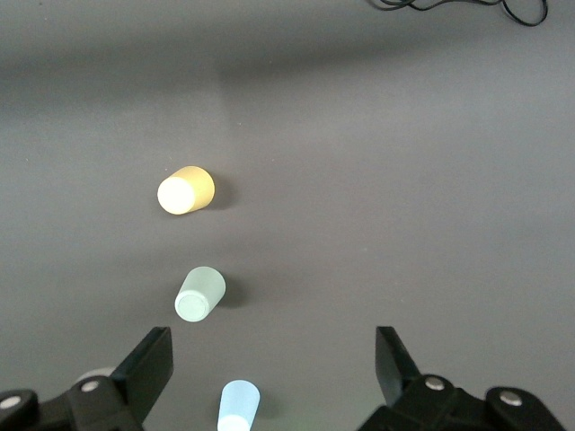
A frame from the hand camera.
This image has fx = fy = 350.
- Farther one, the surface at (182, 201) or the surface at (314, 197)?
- The surface at (314, 197)
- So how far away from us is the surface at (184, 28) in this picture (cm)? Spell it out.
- Fifty-four centimetres
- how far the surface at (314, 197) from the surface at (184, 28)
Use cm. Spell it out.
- Thirty-four centimetres
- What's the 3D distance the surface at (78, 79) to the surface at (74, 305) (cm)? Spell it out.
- Forty-one centimetres
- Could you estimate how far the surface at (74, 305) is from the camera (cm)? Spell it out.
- Sixty-five centimetres
